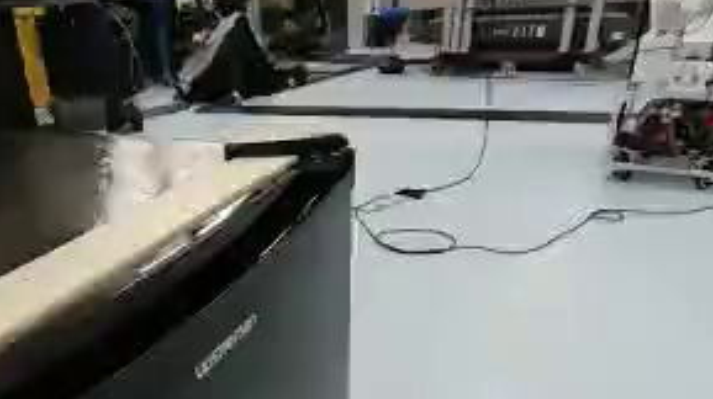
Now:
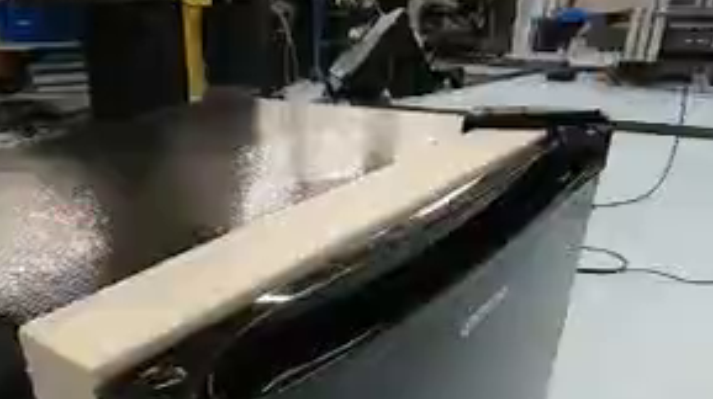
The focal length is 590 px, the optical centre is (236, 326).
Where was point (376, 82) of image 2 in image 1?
[224, 84]
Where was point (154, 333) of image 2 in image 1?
out of view
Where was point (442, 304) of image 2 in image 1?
[155, 358]
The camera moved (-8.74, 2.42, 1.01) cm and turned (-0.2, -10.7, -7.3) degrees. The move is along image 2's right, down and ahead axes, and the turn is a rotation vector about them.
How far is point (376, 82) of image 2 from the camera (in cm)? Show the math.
In image 1: (224, 84)
Lens distortion: small
Corrected for the turn = (224, 84) rotated by (0.2, 10.7, 7.3) degrees = (367, 85)
Shift in x = 367 - 376 = -9 px, too small to triangulate
Depth ≈ 521.7 cm
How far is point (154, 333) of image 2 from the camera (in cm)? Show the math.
In image 1: out of view, so can't triangulate
Depth ≈ 21.1 cm
